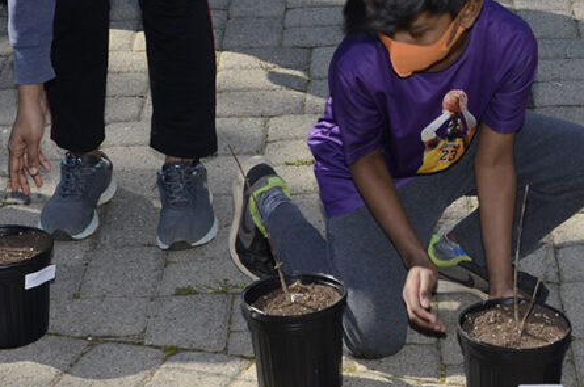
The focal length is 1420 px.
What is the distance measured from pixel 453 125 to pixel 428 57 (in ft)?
1.21

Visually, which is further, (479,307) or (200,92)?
(200,92)

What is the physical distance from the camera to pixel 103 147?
201 inches

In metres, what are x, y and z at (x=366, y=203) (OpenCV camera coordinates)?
(0.20, 0.03, 3.82)

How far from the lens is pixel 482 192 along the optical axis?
3862 millimetres

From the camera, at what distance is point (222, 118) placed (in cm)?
525

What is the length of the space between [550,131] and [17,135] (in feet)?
4.90

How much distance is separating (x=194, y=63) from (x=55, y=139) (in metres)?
0.57

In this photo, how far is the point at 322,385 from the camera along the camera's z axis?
3.71 meters

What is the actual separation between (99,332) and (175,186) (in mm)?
585

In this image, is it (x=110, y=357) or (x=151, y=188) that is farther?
(x=151, y=188)

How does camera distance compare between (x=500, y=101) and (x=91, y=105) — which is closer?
(x=500, y=101)

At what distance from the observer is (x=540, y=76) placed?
5.42 meters

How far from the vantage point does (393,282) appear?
12.8 ft

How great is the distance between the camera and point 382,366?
3900mm

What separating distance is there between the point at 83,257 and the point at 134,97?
1114 mm

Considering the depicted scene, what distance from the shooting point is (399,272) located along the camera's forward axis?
12.9ft

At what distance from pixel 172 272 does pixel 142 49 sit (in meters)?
1.71

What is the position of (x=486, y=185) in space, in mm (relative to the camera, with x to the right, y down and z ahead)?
(529, -21, 3845)

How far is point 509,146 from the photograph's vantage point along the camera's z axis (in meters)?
3.83

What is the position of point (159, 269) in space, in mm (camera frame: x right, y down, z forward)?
(-406, 232, 4406)
